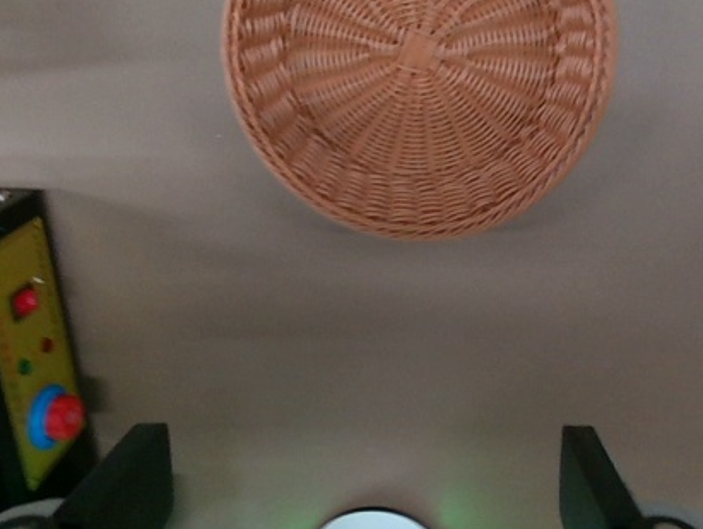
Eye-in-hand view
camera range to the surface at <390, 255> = 61.4 centimetres
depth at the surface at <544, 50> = 50.2 centimetres
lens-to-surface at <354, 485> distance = 73.3 centimetres
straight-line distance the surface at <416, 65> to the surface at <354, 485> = 45.1 centimetres
